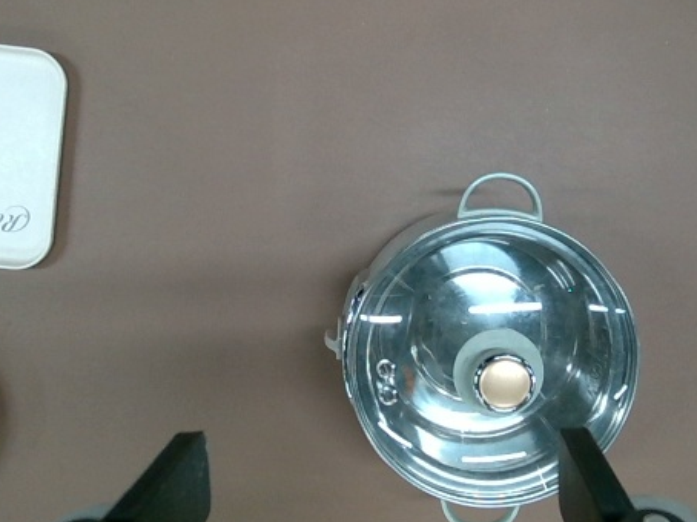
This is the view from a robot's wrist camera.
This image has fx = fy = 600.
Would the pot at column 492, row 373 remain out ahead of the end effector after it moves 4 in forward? yes
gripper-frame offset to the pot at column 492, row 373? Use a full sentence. The fingertips will meet the pot at column 492, row 373 after a gripper-frame move of 0.064 m right, 0.082 m down and 0.265 m forward.
